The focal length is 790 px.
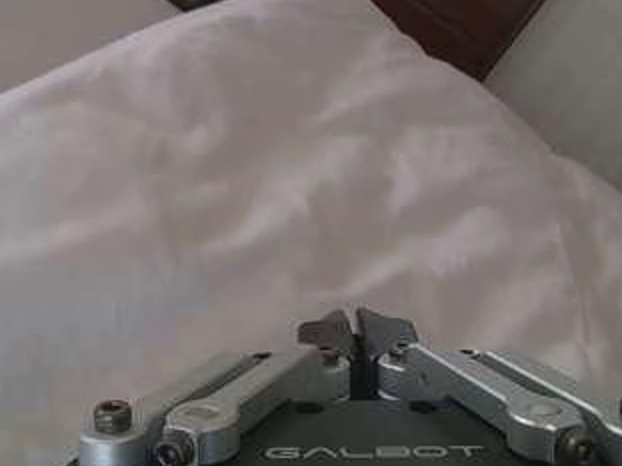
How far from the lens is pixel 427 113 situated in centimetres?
101.7

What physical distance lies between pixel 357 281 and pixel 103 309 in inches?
9.11

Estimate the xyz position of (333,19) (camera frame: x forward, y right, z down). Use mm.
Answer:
(1087, 31, -301)

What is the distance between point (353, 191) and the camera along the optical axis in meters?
0.690

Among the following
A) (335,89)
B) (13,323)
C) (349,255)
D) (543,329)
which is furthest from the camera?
(335,89)

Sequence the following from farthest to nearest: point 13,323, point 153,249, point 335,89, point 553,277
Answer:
point 335,89 > point 553,277 > point 153,249 > point 13,323

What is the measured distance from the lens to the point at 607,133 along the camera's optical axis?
10.837ft

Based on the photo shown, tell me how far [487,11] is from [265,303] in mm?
2491

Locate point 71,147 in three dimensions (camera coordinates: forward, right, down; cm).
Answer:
(44.7, -13.7, -4.9)

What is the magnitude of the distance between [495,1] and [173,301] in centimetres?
255.4

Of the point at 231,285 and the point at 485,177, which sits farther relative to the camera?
the point at 485,177

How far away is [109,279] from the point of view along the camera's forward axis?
387 mm

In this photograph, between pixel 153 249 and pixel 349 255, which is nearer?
pixel 153 249

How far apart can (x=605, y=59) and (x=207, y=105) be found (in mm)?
2931

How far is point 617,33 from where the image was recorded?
3.131 m

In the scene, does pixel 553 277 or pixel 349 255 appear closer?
pixel 349 255

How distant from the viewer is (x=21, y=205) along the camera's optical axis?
38.0cm

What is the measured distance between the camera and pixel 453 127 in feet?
3.392

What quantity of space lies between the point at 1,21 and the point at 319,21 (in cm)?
40.2

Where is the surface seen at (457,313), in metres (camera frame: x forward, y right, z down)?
(0.627, 0.114, 0.062)

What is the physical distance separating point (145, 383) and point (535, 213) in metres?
0.660

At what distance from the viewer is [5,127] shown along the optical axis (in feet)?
1.415

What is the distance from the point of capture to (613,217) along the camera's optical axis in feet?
3.929
